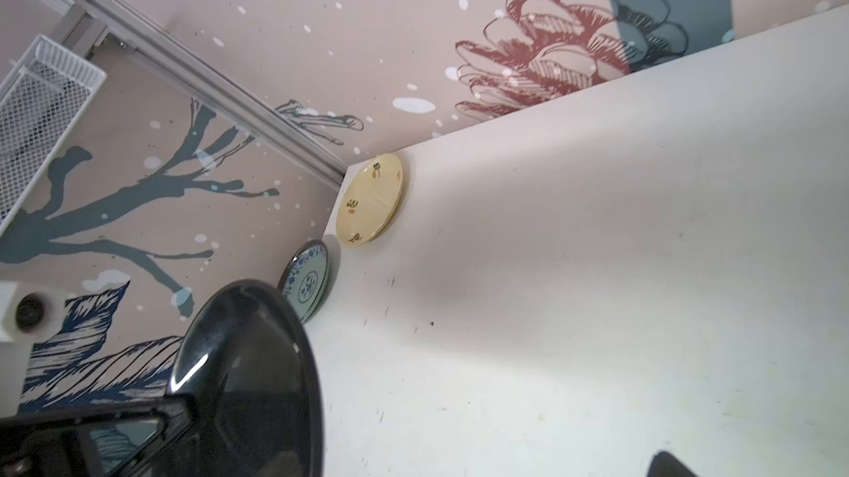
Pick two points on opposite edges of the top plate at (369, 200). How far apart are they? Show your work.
Actual span ≈ 15.0 cm
Edges: (342, 242), (398, 159)
Span in pixels = sqrt((398 - 342)^2 + (242 - 159)^2) = 100 px
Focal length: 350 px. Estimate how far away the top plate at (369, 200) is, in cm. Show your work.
Distance = focal length * actual span / span in pixels = 350 * 15.0 / 100 = 52.5 cm
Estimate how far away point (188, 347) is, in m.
0.204
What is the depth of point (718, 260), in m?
0.247
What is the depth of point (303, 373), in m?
0.143
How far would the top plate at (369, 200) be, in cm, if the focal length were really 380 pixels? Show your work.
Distance = focal length * actual span / span in pixels = 380 * 15.0 / 100 = 57.0 cm
